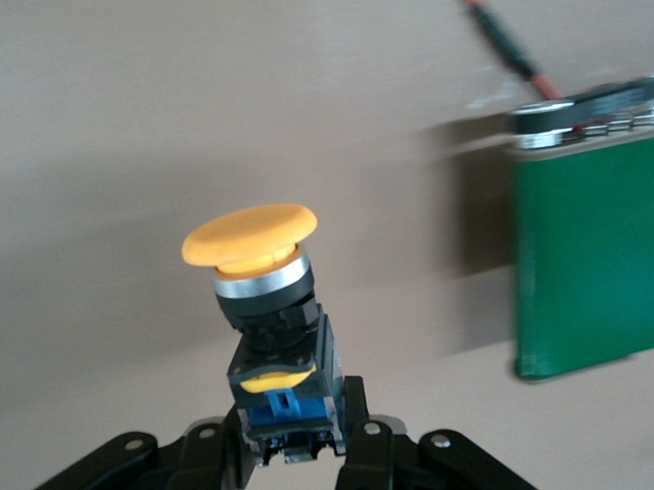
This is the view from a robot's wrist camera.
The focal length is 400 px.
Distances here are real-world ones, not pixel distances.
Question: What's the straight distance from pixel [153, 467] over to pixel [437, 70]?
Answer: ~25.0 cm

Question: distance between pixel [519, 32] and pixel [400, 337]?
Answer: About 22.8 cm, straight-line.

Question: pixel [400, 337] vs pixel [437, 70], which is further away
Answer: Pixel [400, 337] is further.

